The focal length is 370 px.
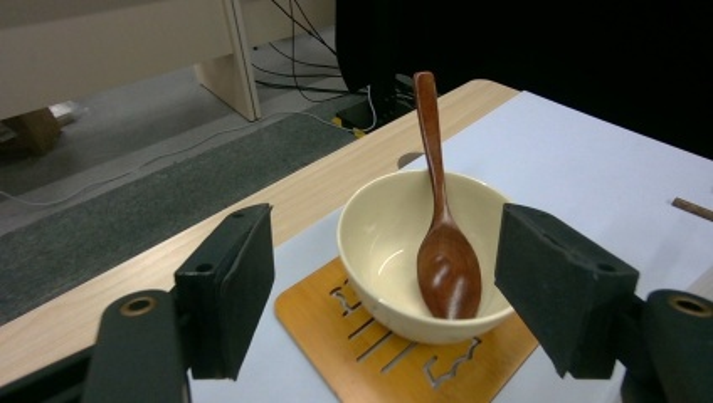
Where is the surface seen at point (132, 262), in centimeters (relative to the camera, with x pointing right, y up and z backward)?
(-19.3, -5.4, -31.4)

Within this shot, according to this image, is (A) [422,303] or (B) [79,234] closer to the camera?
(A) [422,303]

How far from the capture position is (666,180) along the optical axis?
0.360 m

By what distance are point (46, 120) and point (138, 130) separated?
1.128ft

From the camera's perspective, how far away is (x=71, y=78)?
3.913 ft

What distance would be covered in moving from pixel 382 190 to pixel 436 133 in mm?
56

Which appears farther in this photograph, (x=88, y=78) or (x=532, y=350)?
(x=88, y=78)

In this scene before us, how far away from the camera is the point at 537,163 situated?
0.380m

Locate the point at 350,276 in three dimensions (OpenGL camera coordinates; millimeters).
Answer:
(-2, -41, -199)

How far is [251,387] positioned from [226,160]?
1361 mm

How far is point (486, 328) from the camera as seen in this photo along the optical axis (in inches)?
7.31

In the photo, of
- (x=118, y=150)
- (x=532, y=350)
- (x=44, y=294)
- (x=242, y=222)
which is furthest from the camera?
(x=118, y=150)

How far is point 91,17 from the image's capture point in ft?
3.716

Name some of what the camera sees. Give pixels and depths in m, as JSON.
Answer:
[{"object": "spoon", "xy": [446, 252], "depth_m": 0.236}, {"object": "bowl", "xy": [404, 252], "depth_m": 0.277}]

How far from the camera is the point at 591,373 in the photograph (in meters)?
0.072

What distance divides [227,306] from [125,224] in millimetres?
1365

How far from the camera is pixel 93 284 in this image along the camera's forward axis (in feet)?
0.980

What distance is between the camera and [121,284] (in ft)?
0.980
